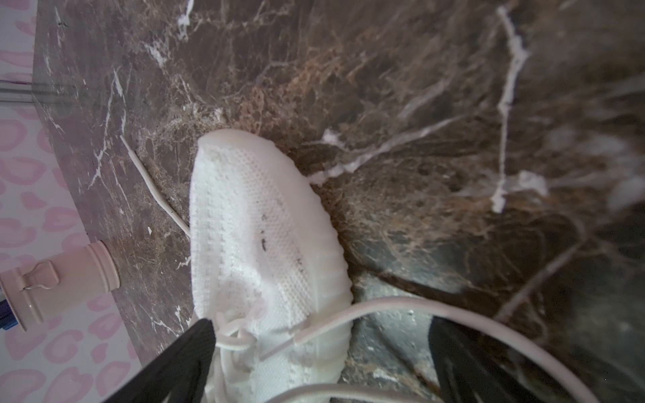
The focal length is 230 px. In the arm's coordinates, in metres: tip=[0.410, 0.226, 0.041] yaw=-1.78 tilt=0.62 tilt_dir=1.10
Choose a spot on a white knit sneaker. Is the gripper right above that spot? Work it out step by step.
White knit sneaker: at (272, 281)
Where the gripper would land: (335, 311)
Error right in the image ≈ -0.025 m
Error up in the image ≈ 0.013 m
Image right, in the arm's axes = (cos(yaw), sin(yaw)) = (cos(-1.78), sin(-1.78)) = (-0.208, -0.978)
Image up, in the arm's axes = (-sin(yaw), cos(yaw)) = (0.978, -0.208)
Move = error right × image right + error up × image up = -0.025 × (-0.208, -0.978) + 0.013 × (0.978, -0.208) = (0.018, 0.022) m
Target = tip + move = (0.410, 0.226) + (0.018, 0.022) = (0.428, 0.248) m
Length of the move = √(0.018² + 0.022²) = 0.028 m
Lined up (within 0.02 m)? 0.028 ≥ 0.02, so no
